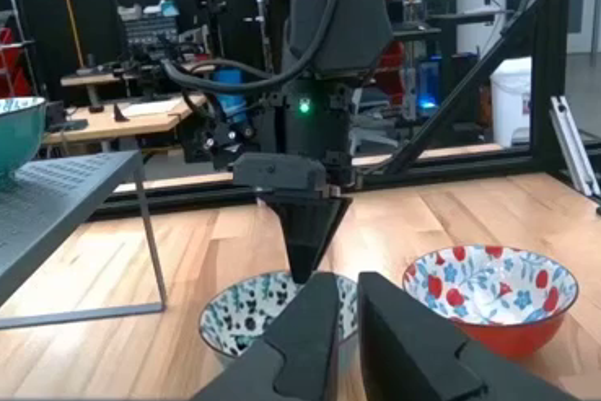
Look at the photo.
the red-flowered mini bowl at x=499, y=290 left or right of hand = right
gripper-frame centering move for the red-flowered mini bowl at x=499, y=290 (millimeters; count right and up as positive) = (148, -152)
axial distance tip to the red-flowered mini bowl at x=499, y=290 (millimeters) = 281
